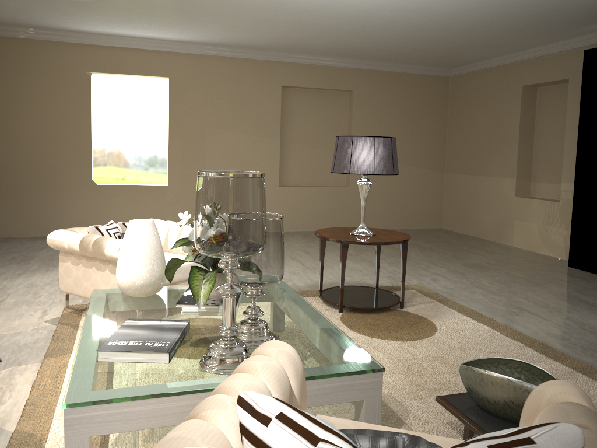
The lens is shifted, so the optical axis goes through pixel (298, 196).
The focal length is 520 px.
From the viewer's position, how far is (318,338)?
18.0 ft

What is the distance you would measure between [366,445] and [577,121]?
5397mm

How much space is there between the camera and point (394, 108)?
7344 mm

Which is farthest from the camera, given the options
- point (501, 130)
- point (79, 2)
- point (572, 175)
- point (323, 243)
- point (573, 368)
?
point (501, 130)

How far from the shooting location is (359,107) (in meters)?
7.17

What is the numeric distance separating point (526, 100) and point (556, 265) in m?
2.10

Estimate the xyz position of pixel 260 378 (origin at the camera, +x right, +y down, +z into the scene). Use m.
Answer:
(-0.09, 0.43, 1.23)

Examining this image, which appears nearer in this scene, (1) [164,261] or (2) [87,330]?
(1) [164,261]

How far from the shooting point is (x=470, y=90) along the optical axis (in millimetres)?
7138

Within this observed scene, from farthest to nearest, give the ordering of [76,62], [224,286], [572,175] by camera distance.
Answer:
[76,62], [572,175], [224,286]

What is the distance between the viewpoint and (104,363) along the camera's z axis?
688 cm

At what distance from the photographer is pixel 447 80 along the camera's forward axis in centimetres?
757

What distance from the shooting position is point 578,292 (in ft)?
13.8

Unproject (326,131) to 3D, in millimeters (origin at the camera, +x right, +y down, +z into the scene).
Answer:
(387, -904, 7210)

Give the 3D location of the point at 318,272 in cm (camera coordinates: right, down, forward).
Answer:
(18, 68, 466)

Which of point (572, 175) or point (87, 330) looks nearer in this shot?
point (572, 175)

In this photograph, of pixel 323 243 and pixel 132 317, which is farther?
pixel 132 317

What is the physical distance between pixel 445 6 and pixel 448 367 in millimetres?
3171

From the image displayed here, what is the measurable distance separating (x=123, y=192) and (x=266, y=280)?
4.80 meters

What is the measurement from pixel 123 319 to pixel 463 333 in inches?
202

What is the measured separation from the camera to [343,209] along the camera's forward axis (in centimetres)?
724

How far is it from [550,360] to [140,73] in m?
5.33

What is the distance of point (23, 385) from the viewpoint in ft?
7.53
